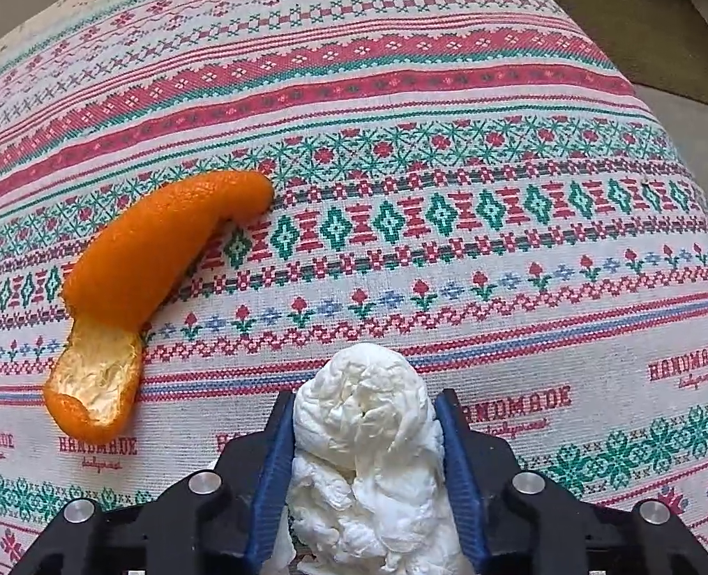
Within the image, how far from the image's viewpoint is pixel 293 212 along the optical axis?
15.3cm

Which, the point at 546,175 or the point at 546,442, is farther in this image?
the point at 546,175

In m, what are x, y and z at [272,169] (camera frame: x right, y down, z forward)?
(-0.032, -0.046, 0.161)

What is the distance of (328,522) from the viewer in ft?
0.318

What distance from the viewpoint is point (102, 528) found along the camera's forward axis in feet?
0.209

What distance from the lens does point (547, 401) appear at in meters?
0.121

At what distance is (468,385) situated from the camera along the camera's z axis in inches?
4.94

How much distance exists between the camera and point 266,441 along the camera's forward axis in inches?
3.74

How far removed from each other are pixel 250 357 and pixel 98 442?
60mm

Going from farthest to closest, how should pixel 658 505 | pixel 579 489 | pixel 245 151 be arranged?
pixel 245 151 > pixel 579 489 > pixel 658 505

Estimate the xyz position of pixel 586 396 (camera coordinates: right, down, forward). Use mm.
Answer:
(74, 35, 119)

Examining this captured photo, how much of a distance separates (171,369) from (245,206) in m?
0.062

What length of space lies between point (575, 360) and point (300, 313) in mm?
90

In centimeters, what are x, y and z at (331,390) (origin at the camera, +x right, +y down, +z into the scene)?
(-0.6, 2.6, 10.5)

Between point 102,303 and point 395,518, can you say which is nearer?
point 395,518

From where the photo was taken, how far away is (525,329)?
0.128m

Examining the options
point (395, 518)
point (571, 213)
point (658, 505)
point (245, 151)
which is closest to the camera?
point (658, 505)

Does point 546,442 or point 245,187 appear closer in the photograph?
point 546,442

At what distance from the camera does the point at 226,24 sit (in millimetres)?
202

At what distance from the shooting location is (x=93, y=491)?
12.5cm

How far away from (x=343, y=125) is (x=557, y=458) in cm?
14.4

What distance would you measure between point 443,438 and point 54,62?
0.333 m

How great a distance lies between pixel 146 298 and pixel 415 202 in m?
0.100
